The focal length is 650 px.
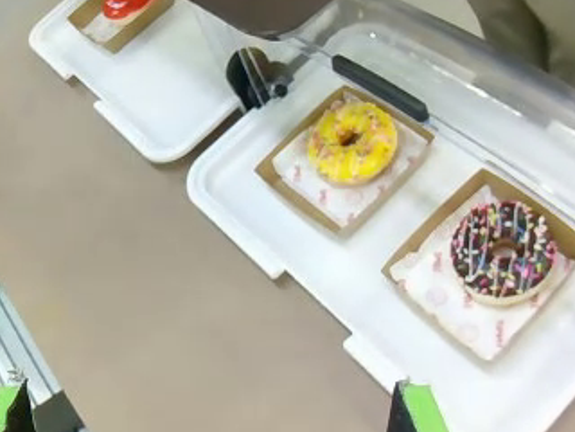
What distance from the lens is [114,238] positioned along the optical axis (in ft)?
2.413

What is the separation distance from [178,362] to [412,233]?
259 mm

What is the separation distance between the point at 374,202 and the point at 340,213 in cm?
3.8

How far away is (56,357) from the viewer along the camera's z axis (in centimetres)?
67.4

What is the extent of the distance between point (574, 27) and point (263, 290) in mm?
678

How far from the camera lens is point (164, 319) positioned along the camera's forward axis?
26.01 inches

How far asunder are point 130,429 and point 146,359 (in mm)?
75

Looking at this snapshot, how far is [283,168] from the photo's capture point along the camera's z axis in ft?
2.285

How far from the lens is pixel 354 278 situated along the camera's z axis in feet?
2.009

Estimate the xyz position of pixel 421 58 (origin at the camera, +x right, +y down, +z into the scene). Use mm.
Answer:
(143, -162, 662)

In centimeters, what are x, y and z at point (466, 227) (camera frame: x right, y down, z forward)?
(16.1, 1.0, 57.3)

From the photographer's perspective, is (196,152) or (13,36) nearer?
(196,152)

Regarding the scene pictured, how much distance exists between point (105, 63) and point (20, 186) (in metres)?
0.215

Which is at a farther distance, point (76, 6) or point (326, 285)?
point (76, 6)

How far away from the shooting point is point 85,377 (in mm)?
651

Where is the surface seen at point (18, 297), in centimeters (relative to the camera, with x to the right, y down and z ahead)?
(-32.1, 9.9, 73.3)

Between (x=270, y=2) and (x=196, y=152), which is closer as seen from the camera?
(x=270, y=2)

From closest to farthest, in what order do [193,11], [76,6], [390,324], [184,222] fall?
[390,324]
[184,222]
[193,11]
[76,6]

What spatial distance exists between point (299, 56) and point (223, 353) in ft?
1.209

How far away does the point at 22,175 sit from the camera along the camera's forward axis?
843 mm

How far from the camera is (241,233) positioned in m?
0.655

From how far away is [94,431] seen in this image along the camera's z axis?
615 millimetres

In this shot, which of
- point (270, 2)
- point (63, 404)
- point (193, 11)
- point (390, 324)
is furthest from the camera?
point (193, 11)
